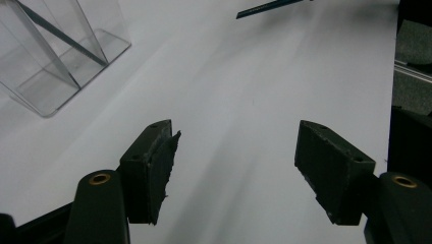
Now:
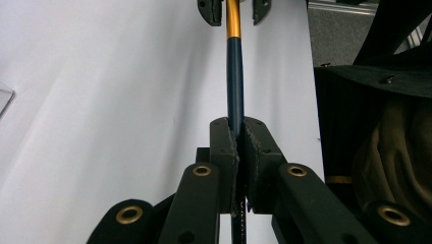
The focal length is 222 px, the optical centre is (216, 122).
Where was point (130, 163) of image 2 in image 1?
[208, 124]
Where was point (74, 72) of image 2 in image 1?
[179, 42]
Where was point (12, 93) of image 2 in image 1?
[129, 44]
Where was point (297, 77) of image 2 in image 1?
[374, 102]
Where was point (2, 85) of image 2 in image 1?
[125, 36]
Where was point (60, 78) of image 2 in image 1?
[167, 43]
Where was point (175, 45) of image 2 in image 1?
[267, 44]
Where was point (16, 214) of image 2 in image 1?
[110, 132]
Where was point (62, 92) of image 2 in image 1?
[166, 53]
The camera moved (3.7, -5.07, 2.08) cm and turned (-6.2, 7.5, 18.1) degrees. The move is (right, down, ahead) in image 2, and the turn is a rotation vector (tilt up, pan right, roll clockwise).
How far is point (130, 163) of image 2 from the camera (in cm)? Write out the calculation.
Match in image 1: (208, 124)
Lens distortion: small
With the camera's turn undone = (208, 124) rotated by (6.2, -7.5, -18.1) degrees = (176, 107)
Shift in y = 107 - 163 = -56 px
Pixels from centre = 107 - 122 = -15 px
Depth = (focal length × move down - pixels from centre × move ahead) / shift = (222 × (-5.07) - (-15) × 2.08) / (-56) = (-1125.54 - (-31.2)) / (-56) = -1094.34 / (-56) = 19.5 cm
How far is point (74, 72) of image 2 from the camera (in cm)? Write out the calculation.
Match in image 1: (179, 42)
Lens distortion: small
With the camera's turn undone = (179, 42) rotated by (6.2, -7.5, -18.1) degrees = (117, 32)
Shift in x = 117 - 74 = 43 px
Pixels from centre = 117 - 216 = -99 px
Depth = (focal length × move right - pixels from centre × move ahead) / shift = (222 × 3.7 - (-99) × 2.08) / 43 = (821.4 - (-205.92)) / 43 = 1027.32 / 43 = 23.9 cm
